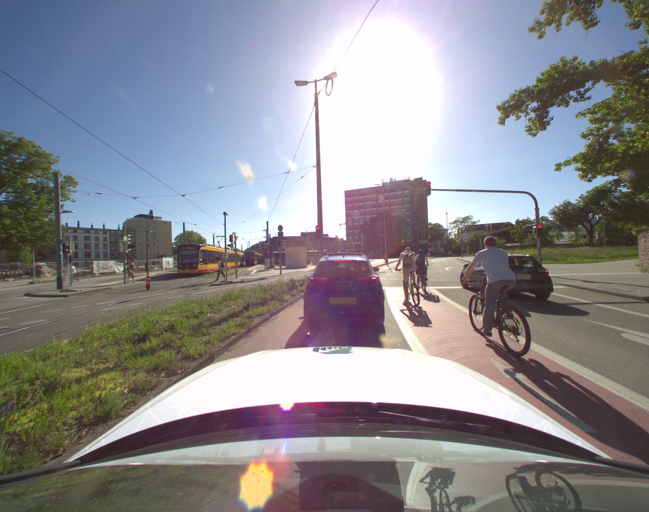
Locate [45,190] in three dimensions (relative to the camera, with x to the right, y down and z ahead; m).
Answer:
(-43.70, -9.81, 37.40)

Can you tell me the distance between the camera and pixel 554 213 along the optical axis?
148 ft

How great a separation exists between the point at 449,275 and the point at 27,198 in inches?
2325

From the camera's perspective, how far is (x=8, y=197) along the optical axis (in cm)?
3682

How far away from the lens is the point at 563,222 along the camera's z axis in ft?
141

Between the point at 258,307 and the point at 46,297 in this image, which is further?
the point at 46,297

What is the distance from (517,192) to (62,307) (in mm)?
23227

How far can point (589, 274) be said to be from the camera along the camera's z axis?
1397 cm

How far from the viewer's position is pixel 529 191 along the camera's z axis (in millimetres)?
15067

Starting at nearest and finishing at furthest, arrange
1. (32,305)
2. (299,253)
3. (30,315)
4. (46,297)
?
(30,315) < (32,305) < (46,297) < (299,253)

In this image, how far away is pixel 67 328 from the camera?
234 inches

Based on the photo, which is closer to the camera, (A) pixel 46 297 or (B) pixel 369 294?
(B) pixel 369 294

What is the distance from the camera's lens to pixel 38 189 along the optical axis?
121 ft

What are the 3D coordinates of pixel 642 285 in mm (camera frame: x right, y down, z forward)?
(11989, 1171, 9301)

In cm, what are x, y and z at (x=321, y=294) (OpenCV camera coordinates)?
(-15, 82, 503)

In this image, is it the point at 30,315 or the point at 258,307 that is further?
the point at 30,315

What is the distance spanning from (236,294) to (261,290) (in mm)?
1081

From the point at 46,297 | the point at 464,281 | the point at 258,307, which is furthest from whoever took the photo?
the point at 46,297

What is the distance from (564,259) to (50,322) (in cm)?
3446

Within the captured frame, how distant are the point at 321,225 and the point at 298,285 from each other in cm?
527

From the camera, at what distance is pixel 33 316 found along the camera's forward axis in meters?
7.63

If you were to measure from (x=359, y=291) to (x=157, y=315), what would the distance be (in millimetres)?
4581

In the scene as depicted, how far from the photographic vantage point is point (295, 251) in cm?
3257
